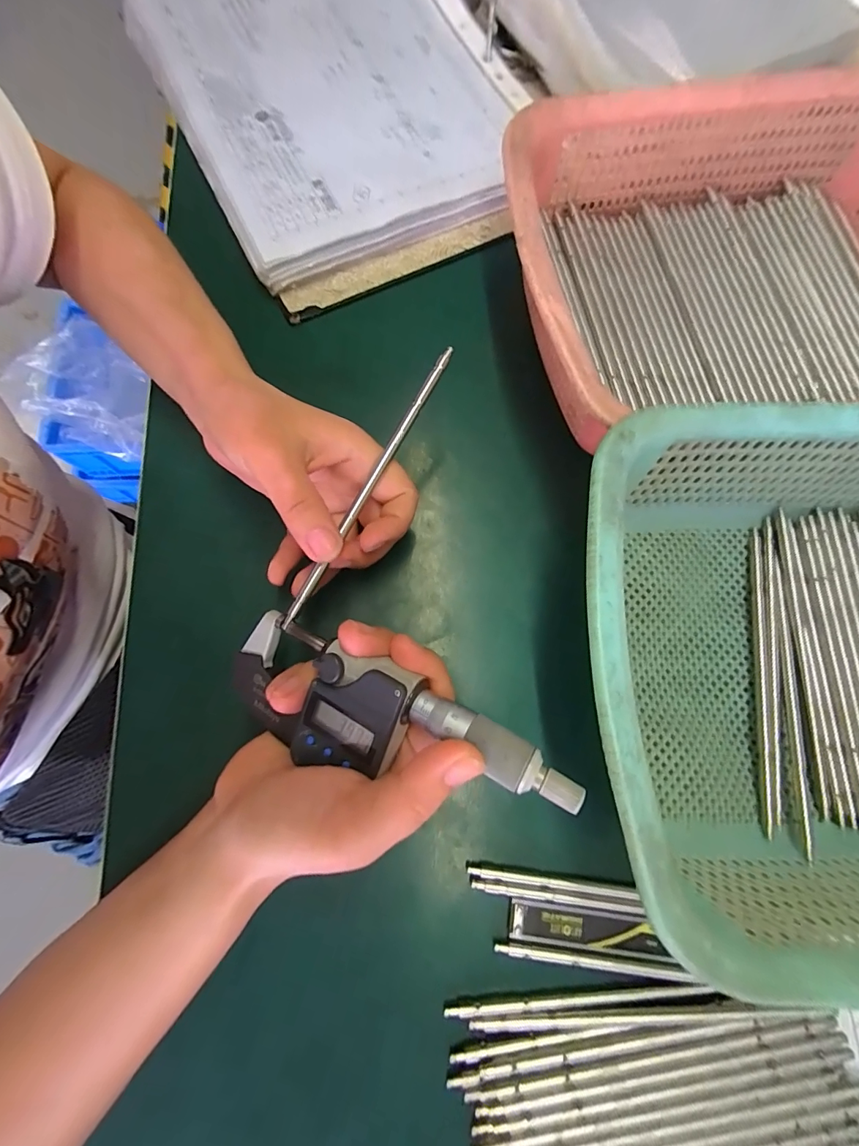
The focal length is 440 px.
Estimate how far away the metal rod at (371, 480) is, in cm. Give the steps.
Opposite edges: (451, 347), (282, 629)
Actual size ≈ 16.3 cm
Size in the image = √((451 − 282)² + (629 − 347)²) = 329 px
Distance = focal length × actual size ÷ size in the image = 440 × 16.3 ÷ 329 = 21.8 cm
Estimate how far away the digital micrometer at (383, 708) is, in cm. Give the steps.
Opposite edges: (235, 665), (577, 815)
Actual size ≈ 15.2 cm
Size in the image = √((577 − 235)² + (815 − 665)²) = 373 px
Distance = focal length × actual size ÷ size in the image = 440 × 15.2 ÷ 373 = 17.9 cm
